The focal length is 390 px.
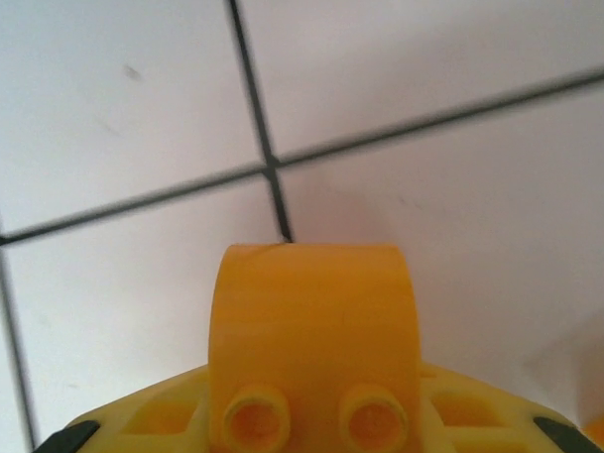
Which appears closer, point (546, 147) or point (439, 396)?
point (439, 396)

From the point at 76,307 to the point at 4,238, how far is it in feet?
0.12

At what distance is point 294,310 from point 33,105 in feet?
0.41

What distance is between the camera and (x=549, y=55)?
105 mm

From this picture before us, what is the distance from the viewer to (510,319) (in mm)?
104

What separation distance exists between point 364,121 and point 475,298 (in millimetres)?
58

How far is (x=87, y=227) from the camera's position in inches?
5.01

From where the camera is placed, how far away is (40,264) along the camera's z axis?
130mm

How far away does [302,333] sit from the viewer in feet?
0.20

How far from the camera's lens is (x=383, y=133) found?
112 millimetres

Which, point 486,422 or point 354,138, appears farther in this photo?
point 354,138

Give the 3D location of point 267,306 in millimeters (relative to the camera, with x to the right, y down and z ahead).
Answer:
(-6, 13, 64)

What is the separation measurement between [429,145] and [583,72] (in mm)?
43

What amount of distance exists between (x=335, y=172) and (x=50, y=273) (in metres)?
0.10

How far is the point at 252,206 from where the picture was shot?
0.386 feet

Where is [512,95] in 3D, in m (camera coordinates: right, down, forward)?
(0.057, -0.036, 0.106)

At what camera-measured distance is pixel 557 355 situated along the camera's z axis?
102 millimetres

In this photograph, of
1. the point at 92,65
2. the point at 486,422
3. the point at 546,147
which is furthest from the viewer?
the point at 92,65

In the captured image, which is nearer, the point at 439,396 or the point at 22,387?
the point at 439,396

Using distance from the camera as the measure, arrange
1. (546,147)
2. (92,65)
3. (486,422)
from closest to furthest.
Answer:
(486,422)
(546,147)
(92,65)

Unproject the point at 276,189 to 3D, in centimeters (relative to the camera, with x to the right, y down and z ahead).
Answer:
(-0.8, -1.1, 11.7)

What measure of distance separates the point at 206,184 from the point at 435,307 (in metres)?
0.08

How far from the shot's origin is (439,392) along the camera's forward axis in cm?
6.9
